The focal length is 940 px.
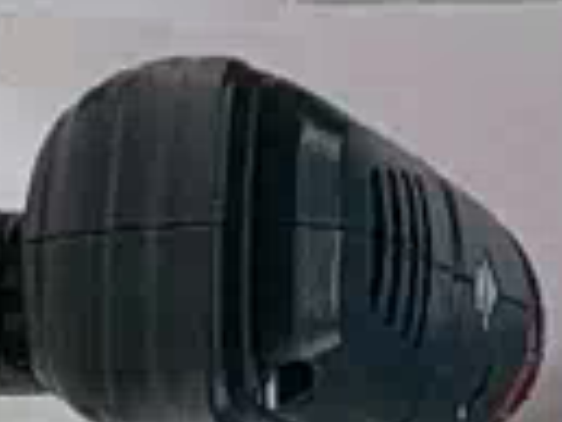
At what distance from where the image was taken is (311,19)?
0.311 m

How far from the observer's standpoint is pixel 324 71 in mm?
310

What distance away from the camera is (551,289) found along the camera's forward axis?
0.295 m

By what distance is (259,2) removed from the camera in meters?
0.744

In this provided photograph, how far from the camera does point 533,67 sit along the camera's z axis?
296mm

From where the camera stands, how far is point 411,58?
0.304m

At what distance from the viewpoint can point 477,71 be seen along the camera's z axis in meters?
0.300
